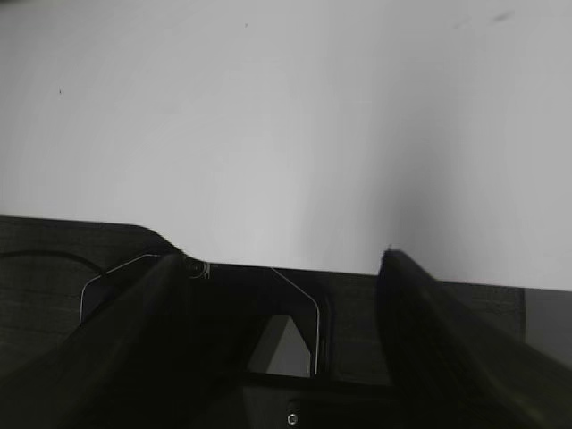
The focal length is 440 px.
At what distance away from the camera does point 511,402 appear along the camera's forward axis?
0.193ft

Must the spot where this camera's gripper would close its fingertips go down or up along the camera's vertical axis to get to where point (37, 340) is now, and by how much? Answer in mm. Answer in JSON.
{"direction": "down", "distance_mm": 305}

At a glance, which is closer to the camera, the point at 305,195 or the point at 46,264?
the point at 305,195

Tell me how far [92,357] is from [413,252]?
0.272 meters

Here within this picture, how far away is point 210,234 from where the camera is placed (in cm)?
33.5

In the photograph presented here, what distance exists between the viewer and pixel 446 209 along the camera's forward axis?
312mm

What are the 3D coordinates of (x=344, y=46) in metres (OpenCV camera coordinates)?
(0.041, -0.110, 0.317)

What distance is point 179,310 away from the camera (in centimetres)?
10.9

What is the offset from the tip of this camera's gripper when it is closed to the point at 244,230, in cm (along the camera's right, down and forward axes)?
(-3.2, -0.1, 21.0)

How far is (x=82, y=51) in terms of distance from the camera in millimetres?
345

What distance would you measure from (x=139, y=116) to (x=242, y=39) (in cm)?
9.8

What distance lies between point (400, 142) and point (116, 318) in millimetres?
263

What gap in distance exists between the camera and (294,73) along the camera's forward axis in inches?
12.68

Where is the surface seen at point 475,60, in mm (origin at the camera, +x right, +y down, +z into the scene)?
(129, -95, 305)

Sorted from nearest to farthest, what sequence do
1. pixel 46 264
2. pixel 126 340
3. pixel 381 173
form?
pixel 126 340, pixel 381 173, pixel 46 264

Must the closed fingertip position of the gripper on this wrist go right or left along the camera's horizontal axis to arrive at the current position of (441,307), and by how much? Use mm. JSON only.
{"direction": "right", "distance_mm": 32}

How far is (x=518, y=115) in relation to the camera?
302 millimetres

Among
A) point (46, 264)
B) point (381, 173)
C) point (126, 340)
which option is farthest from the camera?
point (46, 264)

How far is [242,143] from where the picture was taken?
0.329 meters

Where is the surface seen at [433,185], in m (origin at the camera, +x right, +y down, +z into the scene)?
(0.103, -0.009, 0.312)

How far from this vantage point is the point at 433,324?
8.3cm

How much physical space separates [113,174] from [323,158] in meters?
0.164

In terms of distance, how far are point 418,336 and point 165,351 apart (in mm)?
56

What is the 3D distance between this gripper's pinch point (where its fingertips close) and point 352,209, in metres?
0.205

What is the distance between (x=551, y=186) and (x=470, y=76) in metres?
0.094

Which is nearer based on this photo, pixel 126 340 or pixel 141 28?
pixel 126 340

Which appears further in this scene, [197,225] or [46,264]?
[46,264]
